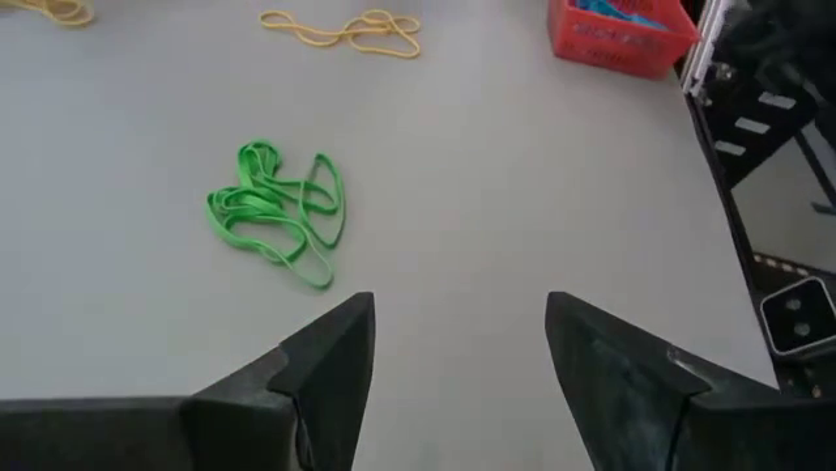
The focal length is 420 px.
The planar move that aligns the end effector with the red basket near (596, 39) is 17.0 cm to the right and 10.2 cm up.
